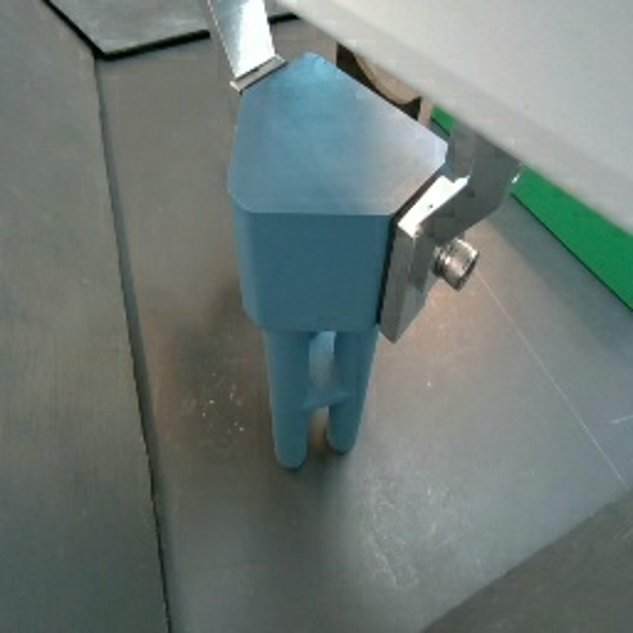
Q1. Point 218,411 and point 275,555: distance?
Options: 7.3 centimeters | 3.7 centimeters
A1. 7.3 centimeters

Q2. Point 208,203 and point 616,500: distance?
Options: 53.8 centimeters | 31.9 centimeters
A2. 31.9 centimeters

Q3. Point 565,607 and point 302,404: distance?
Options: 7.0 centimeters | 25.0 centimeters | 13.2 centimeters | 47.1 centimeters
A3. 13.2 centimeters

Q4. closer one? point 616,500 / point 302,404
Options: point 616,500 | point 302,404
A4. point 302,404

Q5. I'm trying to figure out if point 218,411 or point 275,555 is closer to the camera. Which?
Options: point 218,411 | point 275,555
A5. point 275,555

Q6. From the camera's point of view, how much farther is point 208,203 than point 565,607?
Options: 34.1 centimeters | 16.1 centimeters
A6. 16.1 centimeters

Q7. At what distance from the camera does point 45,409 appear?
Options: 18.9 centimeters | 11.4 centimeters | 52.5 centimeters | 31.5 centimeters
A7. 18.9 centimeters

